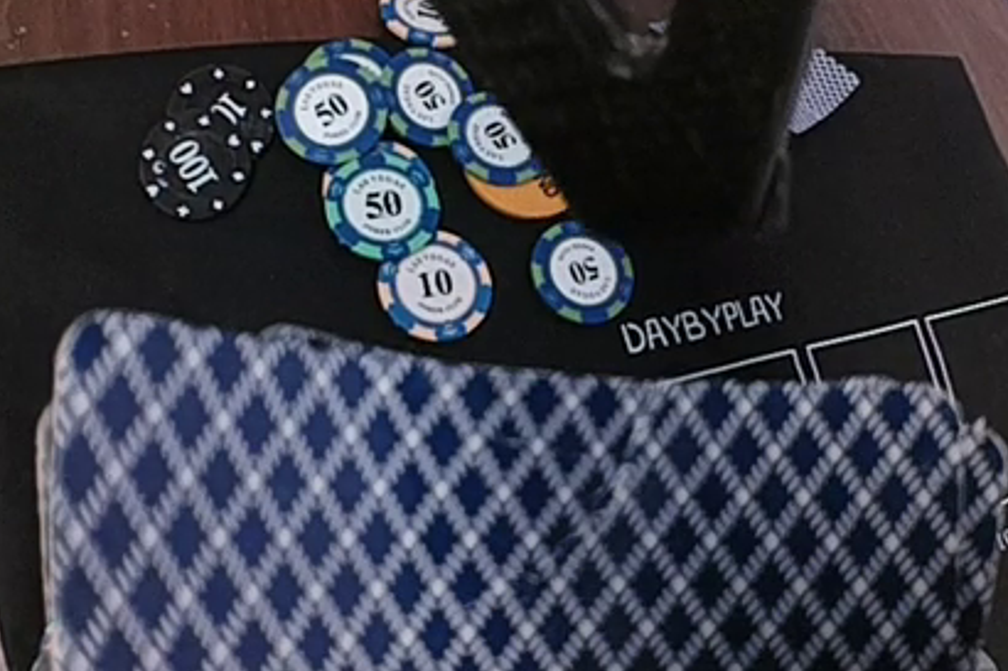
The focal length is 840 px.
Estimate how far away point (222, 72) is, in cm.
25.7
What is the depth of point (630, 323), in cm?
30.8
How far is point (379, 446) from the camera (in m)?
0.048
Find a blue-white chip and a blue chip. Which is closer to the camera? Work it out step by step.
Blue-white chip: pixel (581, 274), depth ≈ 30.2 cm
Blue chip: pixel (379, 200), depth ≈ 27.4 cm
Compare the depths: 27.4 < 30.2
Closer to the camera: blue chip
